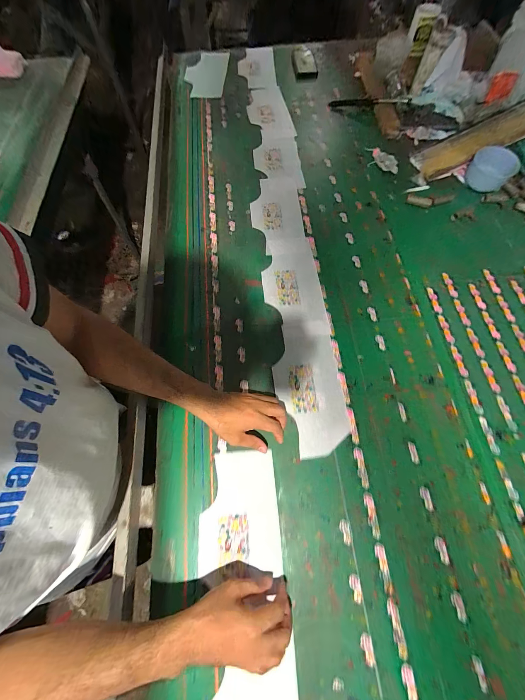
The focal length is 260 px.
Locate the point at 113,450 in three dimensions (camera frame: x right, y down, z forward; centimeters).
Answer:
(-23.8, 16.2, 39.8)

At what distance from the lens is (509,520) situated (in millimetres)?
442

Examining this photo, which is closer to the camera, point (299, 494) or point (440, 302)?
point (299, 494)

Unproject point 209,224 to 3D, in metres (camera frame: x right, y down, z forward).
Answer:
(-0.149, -0.340, 0.744)

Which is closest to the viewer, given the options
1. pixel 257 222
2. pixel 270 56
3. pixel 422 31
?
pixel 257 222

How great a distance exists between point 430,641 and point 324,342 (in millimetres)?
509

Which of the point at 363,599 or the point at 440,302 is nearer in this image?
the point at 363,599

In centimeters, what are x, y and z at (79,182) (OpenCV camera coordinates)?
(-103.6, -93.3, 151.6)

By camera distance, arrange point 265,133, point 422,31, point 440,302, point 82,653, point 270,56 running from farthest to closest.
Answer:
point 270,56
point 422,31
point 265,133
point 440,302
point 82,653

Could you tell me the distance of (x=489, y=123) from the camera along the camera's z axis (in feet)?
2.720

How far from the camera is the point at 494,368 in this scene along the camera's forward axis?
56.6cm

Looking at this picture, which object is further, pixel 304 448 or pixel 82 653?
pixel 304 448

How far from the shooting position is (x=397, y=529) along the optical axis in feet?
1.407

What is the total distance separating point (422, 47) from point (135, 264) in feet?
6.114

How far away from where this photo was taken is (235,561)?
1.327ft

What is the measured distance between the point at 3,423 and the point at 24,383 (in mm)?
38

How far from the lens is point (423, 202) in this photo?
2.504ft

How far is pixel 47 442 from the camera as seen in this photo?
260 millimetres

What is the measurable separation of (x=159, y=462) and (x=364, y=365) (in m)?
0.455

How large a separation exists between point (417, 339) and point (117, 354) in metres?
0.592

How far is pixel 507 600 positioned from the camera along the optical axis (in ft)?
1.292

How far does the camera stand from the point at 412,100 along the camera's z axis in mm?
970

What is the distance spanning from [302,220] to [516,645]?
906 mm
